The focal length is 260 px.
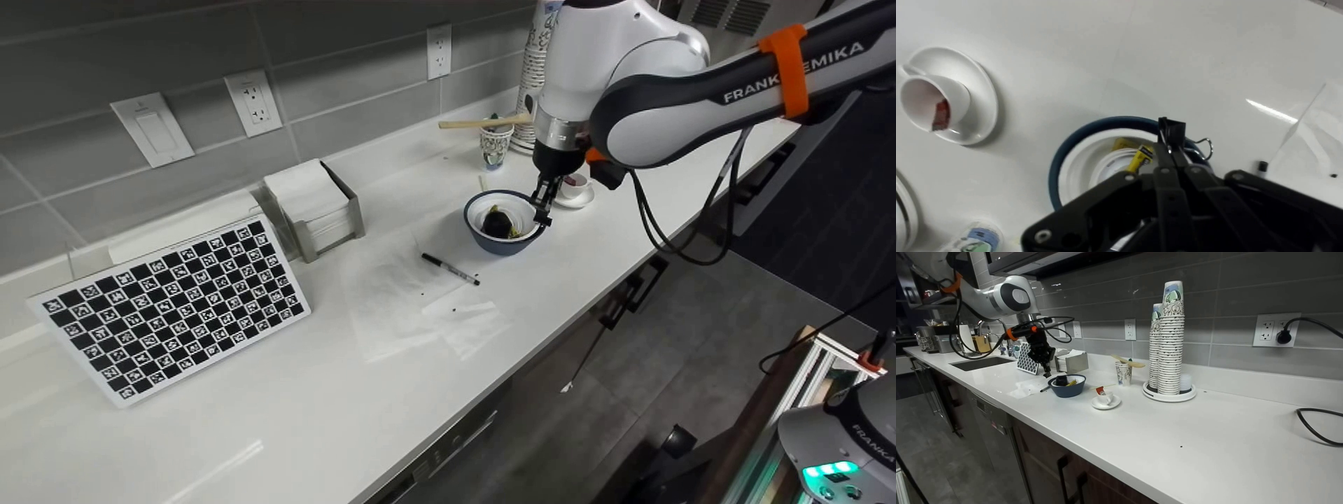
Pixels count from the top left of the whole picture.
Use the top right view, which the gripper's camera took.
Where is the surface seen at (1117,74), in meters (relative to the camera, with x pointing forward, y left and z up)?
(0.289, 0.004, 0.059)

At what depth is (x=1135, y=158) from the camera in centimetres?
28.4

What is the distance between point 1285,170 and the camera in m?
0.297

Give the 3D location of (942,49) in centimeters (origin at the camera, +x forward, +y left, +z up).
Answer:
(28.7, 20.0, 8.7)

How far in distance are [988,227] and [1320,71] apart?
1.548ft

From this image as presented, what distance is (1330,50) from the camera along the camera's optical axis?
250 millimetres

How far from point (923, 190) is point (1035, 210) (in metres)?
0.182

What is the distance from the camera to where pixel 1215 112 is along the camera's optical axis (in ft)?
0.942

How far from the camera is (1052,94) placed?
0.309m

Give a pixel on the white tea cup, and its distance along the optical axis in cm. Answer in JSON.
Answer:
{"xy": [960, 99], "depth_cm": 29.0}

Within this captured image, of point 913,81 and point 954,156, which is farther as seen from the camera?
point 954,156

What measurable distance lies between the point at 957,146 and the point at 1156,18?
1.030 ft

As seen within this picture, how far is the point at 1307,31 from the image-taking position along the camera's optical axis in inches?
9.75

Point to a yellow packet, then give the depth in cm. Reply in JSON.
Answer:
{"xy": [1137, 160], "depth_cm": 28.4}

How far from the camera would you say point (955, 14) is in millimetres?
294

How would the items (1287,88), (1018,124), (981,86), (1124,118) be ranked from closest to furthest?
(1124,118)
(1287,88)
(981,86)
(1018,124)

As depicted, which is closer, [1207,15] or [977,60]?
[1207,15]

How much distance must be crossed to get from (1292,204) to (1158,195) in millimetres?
52

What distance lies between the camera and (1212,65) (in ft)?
0.888
